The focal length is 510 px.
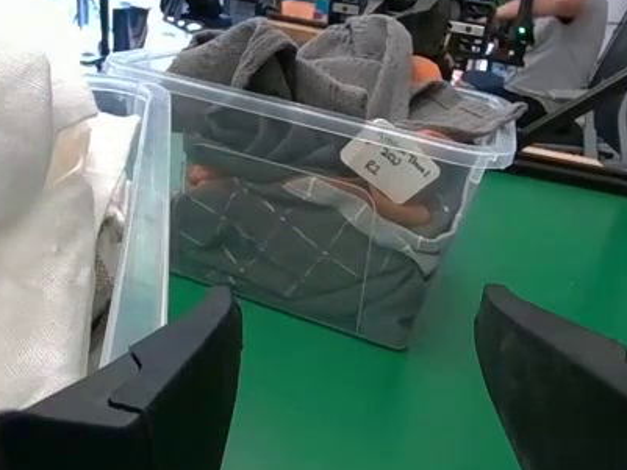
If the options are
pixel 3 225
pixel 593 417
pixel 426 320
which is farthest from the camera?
pixel 426 320

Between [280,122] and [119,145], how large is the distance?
15.5 centimetres

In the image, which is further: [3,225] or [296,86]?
[296,86]

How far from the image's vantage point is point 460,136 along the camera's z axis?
314 millimetres

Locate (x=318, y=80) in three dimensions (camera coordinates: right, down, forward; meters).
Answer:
(0.003, -0.094, 0.304)

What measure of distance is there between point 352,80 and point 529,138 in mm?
556

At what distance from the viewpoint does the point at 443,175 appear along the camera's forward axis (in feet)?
0.959

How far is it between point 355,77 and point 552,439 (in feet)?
0.963

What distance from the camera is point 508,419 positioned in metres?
0.091

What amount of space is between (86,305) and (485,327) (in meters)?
0.093

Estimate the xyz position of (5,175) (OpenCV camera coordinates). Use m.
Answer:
(-0.069, -0.013, 0.111)

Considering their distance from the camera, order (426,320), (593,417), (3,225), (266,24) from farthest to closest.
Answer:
(426,320) → (266,24) → (3,225) → (593,417)

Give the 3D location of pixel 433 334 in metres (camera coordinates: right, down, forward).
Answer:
(0.095, 0.079, 0.402)

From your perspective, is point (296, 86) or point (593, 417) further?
point (296, 86)

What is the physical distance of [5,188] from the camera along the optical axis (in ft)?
0.368

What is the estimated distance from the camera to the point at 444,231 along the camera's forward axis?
1.042 feet

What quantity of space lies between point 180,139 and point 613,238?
547mm

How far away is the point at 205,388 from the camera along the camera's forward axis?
7.9 centimetres

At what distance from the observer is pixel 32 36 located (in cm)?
11.7

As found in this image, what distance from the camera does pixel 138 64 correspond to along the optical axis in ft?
1.095

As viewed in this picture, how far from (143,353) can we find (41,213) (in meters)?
0.068

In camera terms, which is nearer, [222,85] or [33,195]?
[33,195]

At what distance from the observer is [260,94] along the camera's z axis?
302mm
